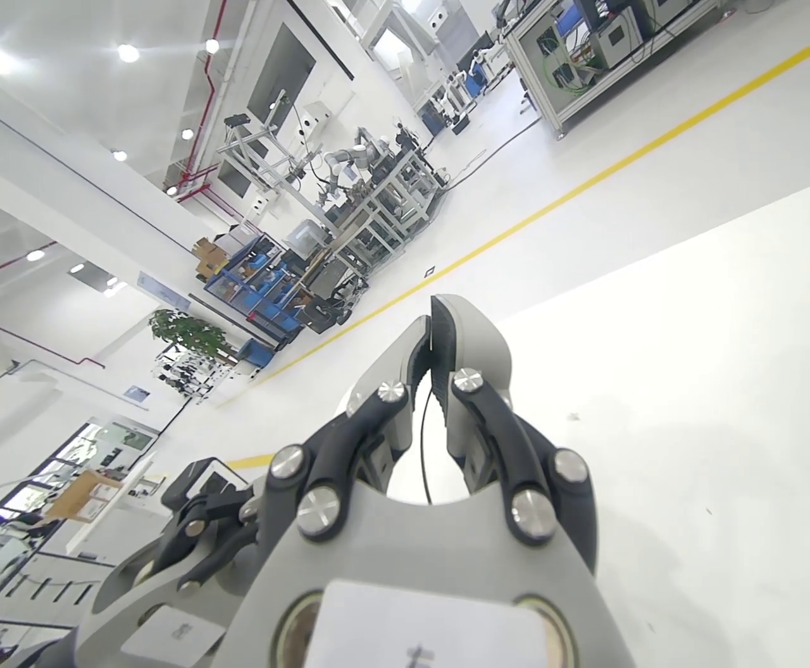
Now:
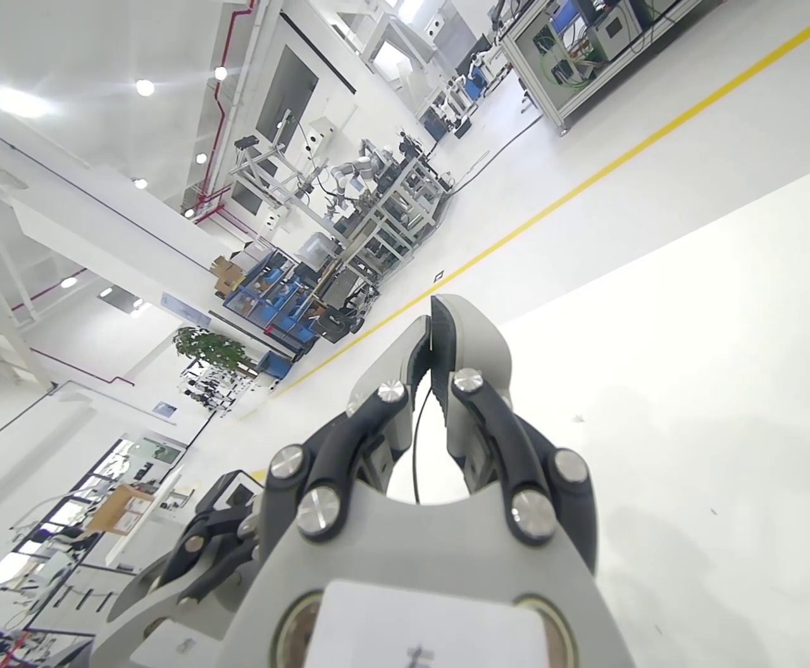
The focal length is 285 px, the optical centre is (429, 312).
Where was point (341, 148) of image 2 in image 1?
[336, 135]
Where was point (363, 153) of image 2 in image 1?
[359, 141]
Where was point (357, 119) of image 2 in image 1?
[354, 107]
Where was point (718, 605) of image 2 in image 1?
[716, 606]
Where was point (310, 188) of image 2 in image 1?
[302, 173]
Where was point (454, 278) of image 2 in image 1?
[446, 274]
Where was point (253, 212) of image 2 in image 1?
[240, 195]
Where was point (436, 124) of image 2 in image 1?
[434, 119]
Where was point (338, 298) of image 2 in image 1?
[325, 288]
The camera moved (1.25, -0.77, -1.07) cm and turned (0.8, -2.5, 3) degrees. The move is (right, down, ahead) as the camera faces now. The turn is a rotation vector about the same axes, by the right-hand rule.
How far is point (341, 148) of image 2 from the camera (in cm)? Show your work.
In image 1: (336, 135)
Lens distortion: small
Without the rotation = (336, 135) rotated by (-0.8, 2.5, -3) degrees = (342, 147)
Shift in x = 342 - 341 = 1 px, too small to triangulate
Estimated depth ≈ 666.7 cm
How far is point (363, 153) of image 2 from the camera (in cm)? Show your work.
In image 1: (359, 141)
Lens distortion: small
Without the rotation = (359, 141) rotated by (-0.8, 2.5, -3) degrees = (364, 152)
Shift in x = 364 - 363 = 1 px, too small to triangulate
Estimated depth ≈ 417.7 cm
